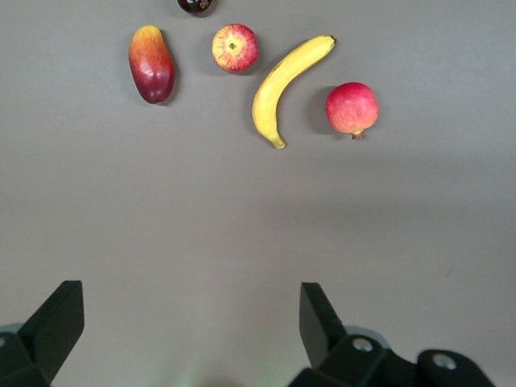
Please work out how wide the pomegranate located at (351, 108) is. 7.7 cm
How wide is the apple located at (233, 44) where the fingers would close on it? 6.7 cm
